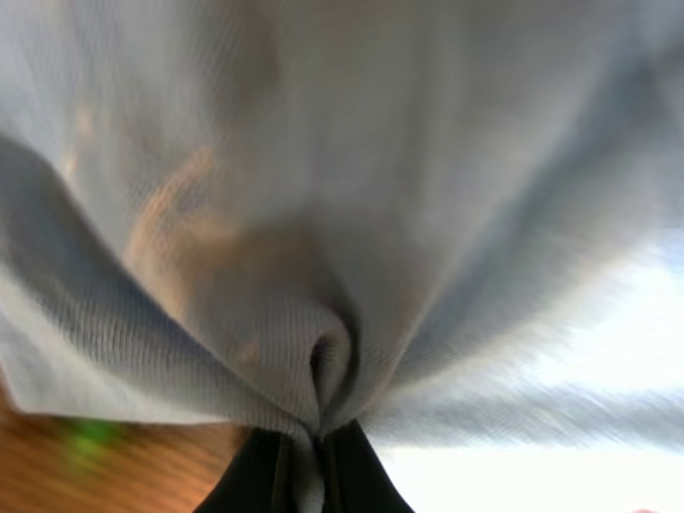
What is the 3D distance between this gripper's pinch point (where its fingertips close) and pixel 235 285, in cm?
3.2

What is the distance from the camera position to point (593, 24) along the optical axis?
0.07 meters

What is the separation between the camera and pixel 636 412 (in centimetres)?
10.7

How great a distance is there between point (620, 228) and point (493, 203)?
22mm

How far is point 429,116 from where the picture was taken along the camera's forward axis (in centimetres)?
7.1

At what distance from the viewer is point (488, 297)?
0.09 meters

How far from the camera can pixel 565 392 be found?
0.336ft

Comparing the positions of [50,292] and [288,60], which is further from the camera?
[50,292]

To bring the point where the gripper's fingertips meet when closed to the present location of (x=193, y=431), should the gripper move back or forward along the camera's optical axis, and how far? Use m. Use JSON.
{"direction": "forward", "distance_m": 0.020}

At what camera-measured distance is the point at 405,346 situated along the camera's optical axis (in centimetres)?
9.5

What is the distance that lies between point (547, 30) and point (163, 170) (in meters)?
0.06

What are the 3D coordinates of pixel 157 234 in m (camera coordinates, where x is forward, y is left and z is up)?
(0.081, 0.033, 0.004)

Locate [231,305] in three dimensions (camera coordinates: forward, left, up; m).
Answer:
(0.089, 0.022, -0.010)

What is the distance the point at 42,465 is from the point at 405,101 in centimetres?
13.5

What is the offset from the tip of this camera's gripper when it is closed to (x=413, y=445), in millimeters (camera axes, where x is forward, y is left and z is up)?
(20, -26, -12)

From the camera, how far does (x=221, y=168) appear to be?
75 mm

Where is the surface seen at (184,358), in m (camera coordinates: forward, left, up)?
(0.097, 0.034, -0.022)

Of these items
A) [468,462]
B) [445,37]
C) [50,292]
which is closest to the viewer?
[445,37]

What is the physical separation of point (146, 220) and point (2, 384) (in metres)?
0.07

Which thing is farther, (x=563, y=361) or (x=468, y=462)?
(x=468, y=462)

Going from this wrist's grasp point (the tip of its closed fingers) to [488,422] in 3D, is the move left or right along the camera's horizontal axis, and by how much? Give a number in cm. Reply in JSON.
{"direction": "right", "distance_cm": 4.2}

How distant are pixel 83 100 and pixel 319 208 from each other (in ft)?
0.14

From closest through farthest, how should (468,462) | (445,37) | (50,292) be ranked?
(445,37) < (50,292) < (468,462)

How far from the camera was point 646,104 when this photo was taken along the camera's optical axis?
71mm

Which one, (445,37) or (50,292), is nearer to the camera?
(445,37)

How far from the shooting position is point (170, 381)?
0.10 m
